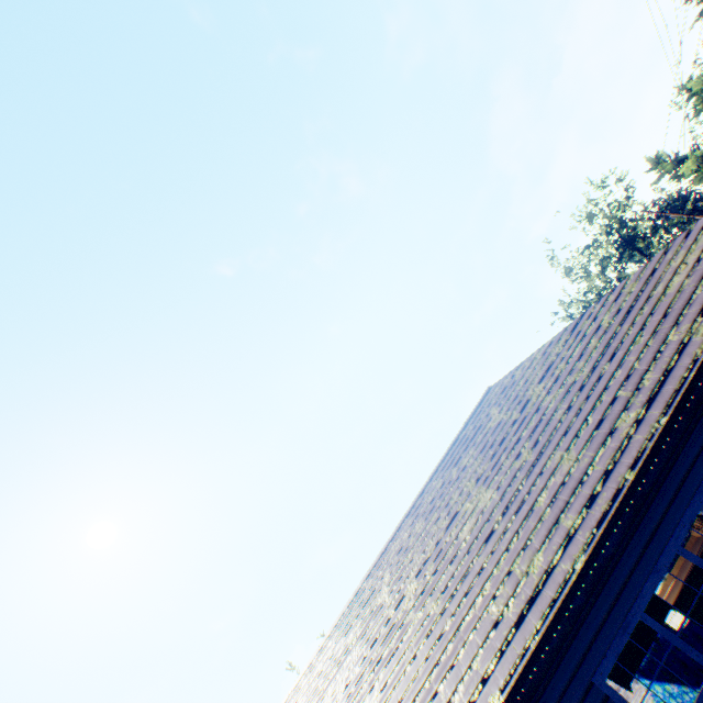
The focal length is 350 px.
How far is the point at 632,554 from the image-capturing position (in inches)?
180

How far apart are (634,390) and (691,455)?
4.06 feet

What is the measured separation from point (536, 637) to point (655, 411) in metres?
3.48

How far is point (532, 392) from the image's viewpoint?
28.7 ft

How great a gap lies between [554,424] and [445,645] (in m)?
4.42

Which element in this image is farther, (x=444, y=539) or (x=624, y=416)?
(x=444, y=539)

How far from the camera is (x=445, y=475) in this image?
10367 mm

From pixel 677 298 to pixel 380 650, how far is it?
905cm

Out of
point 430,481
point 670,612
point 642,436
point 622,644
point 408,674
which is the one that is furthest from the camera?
point 670,612

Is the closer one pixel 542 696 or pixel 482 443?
pixel 542 696

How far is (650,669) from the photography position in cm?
1041

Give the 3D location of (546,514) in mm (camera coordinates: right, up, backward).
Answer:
(3159, -2643, -5695)

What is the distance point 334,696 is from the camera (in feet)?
26.5

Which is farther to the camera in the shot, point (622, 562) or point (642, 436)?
point (642, 436)

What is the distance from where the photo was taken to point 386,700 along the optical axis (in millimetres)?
6367

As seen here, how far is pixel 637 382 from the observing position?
18.8ft

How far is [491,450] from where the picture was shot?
8742 millimetres

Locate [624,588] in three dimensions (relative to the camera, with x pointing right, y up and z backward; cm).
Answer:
(346, -300, -446)

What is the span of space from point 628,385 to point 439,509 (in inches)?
215

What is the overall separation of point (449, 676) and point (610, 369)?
5.82 meters

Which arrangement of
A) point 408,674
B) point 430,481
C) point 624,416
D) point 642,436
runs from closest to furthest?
1. point 642,436
2. point 624,416
3. point 408,674
4. point 430,481

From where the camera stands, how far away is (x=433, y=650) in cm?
607

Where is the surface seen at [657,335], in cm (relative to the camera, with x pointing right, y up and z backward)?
(522, 27, -600)
